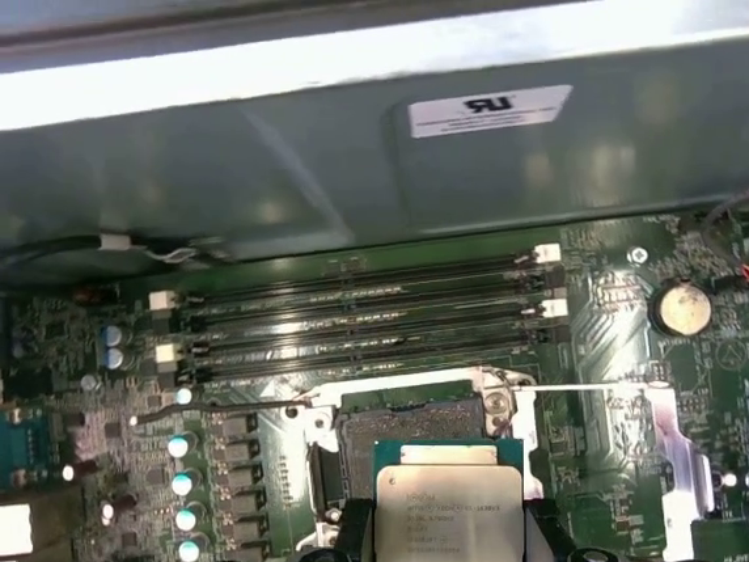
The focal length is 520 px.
The vector from the coin battery located at (x=681, y=308) to the thin locking lever located at (x=589, y=388) has a length of 0.047 m.
The coin battery located at (x=681, y=308) is at a depth of 0.203 m.
From the camera's viewpoint, the closer of the green motherboard located at (x=616, y=434) and the cpu located at (x=448, y=528) is the cpu.
The width across the coin battery located at (x=681, y=308) works out to 0.023 m.
The thin locking lever located at (x=589, y=388) lies at roughly 0.208 m from the camera.
